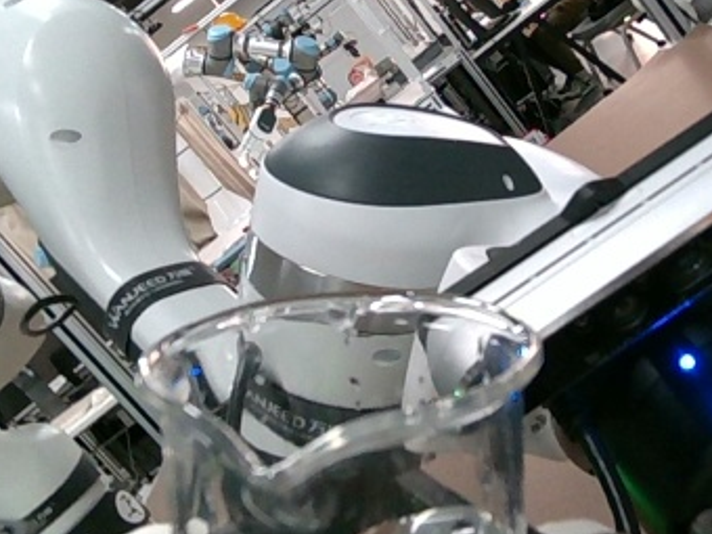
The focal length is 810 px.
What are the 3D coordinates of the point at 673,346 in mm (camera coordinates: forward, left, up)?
(200, -80, -20)

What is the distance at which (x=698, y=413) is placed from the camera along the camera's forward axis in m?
0.192

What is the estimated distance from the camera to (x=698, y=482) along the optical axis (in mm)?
190

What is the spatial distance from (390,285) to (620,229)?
98 millimetres

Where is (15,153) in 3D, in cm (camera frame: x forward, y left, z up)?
(46.0, 18.6, 6.3)

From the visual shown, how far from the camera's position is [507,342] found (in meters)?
0.127

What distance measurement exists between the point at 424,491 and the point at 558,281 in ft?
0.304

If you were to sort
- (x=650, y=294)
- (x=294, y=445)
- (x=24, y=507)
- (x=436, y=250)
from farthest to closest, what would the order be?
(x=24, y=507) > (x=436, y=250) > (x=650, y=294) > (x=294, y=445)

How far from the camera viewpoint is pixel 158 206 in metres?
0.464

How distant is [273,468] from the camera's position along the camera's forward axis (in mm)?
113

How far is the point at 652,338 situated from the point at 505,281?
40 millimetres

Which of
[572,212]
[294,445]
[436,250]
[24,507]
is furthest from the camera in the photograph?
[24,507]

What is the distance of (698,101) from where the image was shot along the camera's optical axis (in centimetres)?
103.0

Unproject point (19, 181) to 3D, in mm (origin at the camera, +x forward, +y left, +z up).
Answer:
(463, 185, 49)

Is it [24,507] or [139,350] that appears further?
[24,507]

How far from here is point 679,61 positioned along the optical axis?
1.234 metres

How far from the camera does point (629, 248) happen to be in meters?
0.185

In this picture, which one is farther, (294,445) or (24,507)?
(24,507)

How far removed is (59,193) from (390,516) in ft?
1.260

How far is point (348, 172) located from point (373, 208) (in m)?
0.017

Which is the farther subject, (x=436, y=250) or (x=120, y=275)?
(x=120, y=275)

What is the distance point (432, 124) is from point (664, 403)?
12.8cm

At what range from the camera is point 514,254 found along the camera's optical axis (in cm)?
21.3
